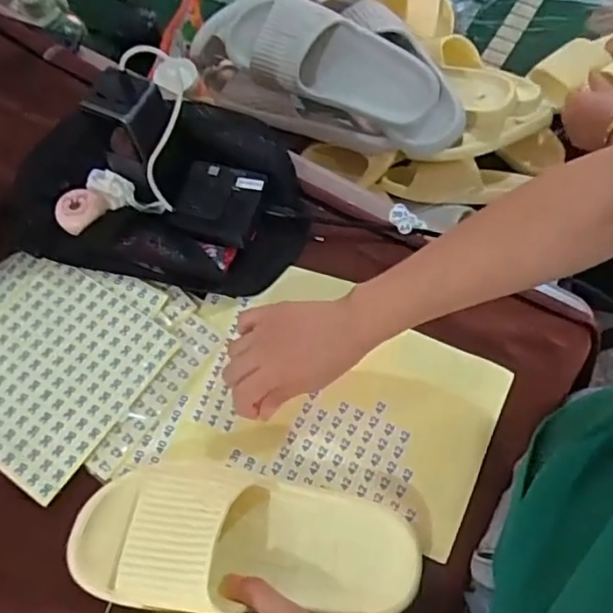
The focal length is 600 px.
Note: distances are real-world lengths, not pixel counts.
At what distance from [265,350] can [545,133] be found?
0.687 meters

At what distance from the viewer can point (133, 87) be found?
0.499 m

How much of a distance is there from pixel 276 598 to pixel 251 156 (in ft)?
1.335

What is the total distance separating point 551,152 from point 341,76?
0.413 m

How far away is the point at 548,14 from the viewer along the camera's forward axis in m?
1.095

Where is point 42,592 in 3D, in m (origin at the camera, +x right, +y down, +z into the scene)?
(-0.204, 0.221, 0.467)

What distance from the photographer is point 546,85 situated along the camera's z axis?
37.58 inches

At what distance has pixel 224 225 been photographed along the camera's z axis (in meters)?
0.571

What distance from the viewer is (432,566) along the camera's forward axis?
1.504 ft

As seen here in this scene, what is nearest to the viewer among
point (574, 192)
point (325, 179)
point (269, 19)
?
point (574, 192)

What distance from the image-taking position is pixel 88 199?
1.889 ft

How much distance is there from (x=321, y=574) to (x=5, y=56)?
0.653 m

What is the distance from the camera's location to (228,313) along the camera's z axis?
0.558 metres

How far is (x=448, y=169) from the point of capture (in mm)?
816

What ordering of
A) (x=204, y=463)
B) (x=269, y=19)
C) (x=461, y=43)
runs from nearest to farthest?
(x=204, y=463), (x=269, y=19), (x=461, y=43)

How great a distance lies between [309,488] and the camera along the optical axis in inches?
18.41

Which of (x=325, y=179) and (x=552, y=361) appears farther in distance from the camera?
(x=325, y=179)

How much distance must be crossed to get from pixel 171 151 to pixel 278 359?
0.810ft

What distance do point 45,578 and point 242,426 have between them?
19.0 centimetres

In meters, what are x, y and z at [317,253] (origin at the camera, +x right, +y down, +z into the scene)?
(0.011, -0.051, 0.582)

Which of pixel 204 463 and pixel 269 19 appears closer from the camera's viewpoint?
pixel 204 463

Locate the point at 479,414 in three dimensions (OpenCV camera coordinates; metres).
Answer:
(0.145, 0.091, 0.508)
